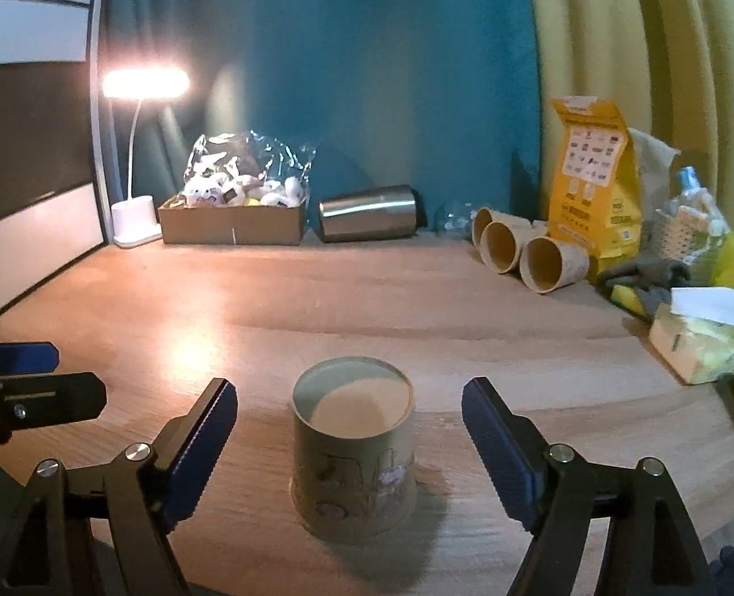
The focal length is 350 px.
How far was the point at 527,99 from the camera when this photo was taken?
0.513 meters

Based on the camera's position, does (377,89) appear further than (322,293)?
Yes

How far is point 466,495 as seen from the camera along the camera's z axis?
17.7 centimetres

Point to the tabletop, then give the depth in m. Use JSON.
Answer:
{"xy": [298, 313], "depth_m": 0.359}

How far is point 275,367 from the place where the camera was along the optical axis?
279 millimetres

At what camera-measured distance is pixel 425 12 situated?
1.438 ft

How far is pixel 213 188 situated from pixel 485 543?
22.03 inches

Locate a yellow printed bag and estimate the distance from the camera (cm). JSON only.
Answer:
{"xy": [596, 182], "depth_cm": 39.1}

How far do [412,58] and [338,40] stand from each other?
12.9 cm

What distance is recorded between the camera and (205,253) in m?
0.499

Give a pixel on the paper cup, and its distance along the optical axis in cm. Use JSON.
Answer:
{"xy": [355, 454], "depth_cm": 12.8}

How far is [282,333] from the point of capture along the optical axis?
32.5 cm

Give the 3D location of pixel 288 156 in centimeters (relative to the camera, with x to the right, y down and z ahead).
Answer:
(-13.6, -24.6, 56.3)

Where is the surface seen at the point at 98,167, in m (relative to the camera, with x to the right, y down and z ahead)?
(-0.499, -0.240, 0.475)

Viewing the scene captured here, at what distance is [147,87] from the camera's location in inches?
16.51

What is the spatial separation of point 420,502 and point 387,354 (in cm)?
14.4

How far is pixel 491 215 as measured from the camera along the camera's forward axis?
0.497m

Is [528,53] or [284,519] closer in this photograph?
[284,519]

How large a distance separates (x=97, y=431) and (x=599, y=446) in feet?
1.203

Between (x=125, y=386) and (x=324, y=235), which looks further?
(x=324, y=235)
